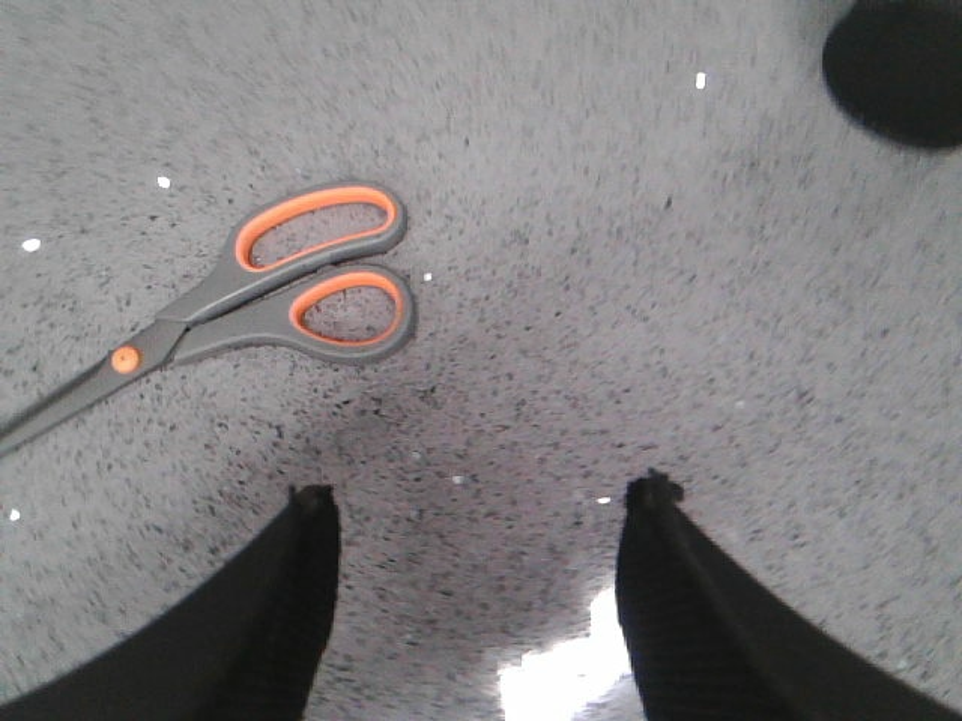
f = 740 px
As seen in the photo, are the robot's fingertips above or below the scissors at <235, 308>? below
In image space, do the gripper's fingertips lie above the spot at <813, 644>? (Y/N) Y
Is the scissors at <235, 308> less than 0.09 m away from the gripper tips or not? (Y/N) N
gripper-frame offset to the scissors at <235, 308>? left by 0.098 m, down by 0.027 m, forward by 0.192 m
